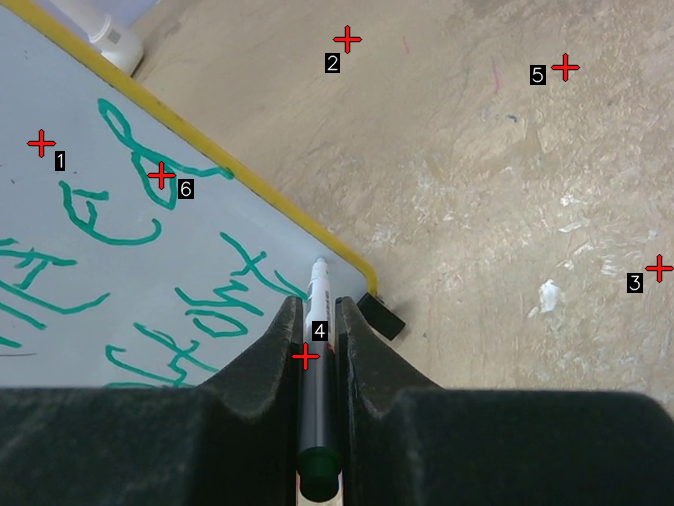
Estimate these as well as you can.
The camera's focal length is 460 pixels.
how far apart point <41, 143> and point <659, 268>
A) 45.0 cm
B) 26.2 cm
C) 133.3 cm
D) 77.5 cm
B) 26.2 cm
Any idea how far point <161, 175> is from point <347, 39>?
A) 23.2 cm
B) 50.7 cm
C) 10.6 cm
A) 23.2 cm
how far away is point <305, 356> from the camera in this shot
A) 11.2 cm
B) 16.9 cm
A) 11.2 cm
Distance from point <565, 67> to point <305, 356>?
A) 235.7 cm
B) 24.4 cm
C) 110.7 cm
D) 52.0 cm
B) 24.4 cm
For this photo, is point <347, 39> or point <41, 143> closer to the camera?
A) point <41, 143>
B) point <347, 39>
A) point <41, 143>
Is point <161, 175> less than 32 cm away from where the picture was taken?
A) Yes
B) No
A) Yes
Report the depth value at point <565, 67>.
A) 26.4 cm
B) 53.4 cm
A) 26.4 cm
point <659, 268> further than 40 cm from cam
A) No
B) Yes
A) No
